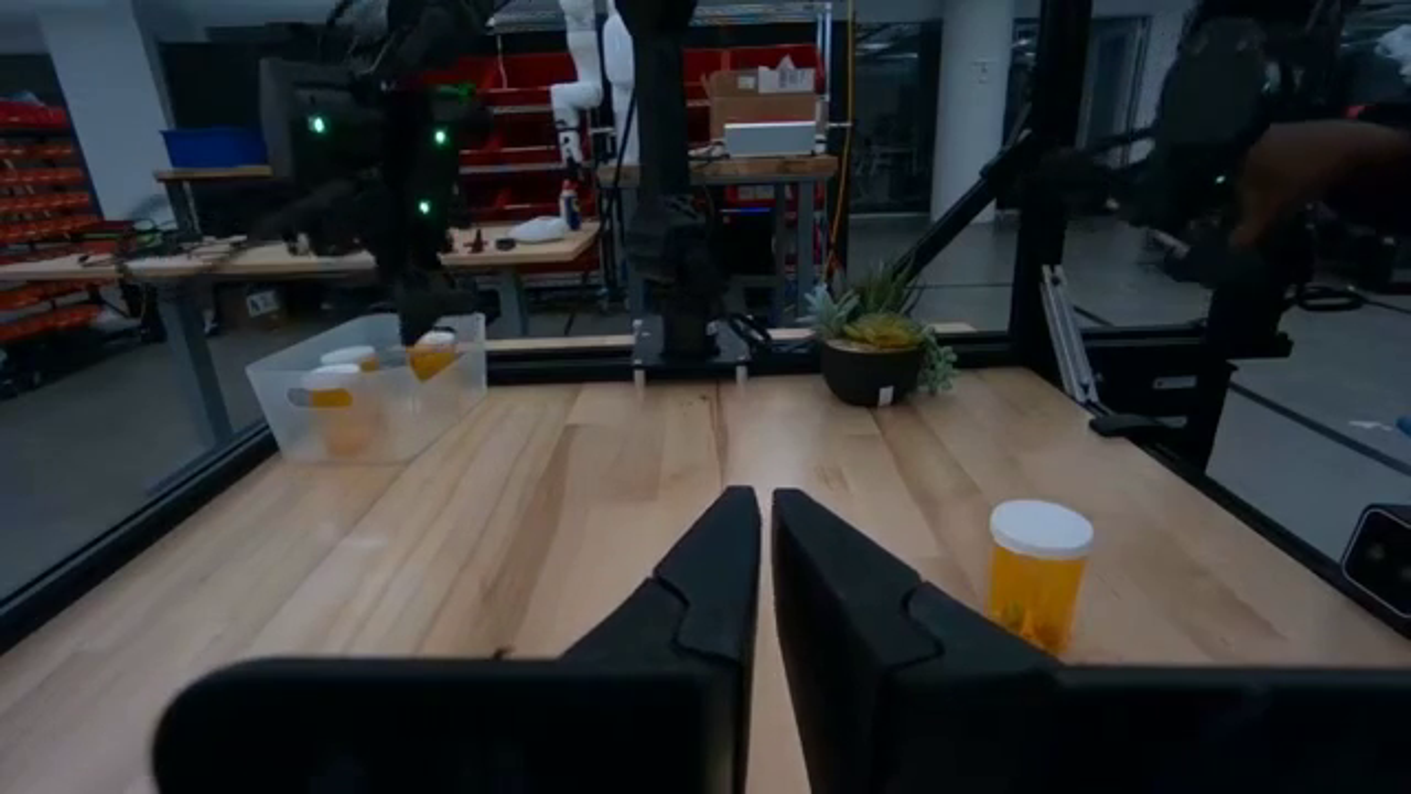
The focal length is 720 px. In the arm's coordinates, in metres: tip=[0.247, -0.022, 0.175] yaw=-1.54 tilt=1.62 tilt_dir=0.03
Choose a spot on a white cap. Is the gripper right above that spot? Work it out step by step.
White cap: at (1041, 530)
Going straight down, the gripper lands: below the image
Gap right in the image ≈ 0.143 m
Gap up in the image ≈ 0.206 m
Image right, in the arm's axes = (cos(yaw), sin(yaw)) = (cos(-1.54), sin(-1.54)) = (0.031, -1.000)
Image up, in the arm's axes = (-sin(yaw), cos(yaw)) = (1.000, 0.031)
Move = gap right · image right + gap up · image up = 0.143 · (0.031, -1.000) + 0.206 · (1.000, 0.031) = (0.210, -0.137) m
New position = tip + move = (0.247, -0.022) + (0.210, -0.137) = (0.457, -0.159) m
Length of the move = √(0.210² + (-0.137)²) = 0.251 m
Lined up (within 0.02 m)? 0.251 ≥ 0.02, so no
